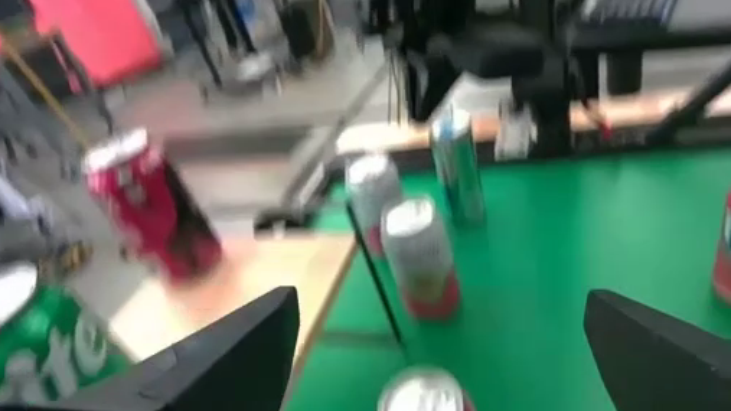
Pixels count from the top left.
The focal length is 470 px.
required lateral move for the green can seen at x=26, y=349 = left
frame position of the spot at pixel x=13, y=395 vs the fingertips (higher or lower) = lower
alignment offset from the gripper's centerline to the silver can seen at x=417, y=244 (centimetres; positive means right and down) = [0.4, 11.1]
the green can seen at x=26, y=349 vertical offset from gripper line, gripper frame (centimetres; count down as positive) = 7.1
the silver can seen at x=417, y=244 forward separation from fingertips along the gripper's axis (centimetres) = 31.2
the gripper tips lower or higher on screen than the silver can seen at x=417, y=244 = lower
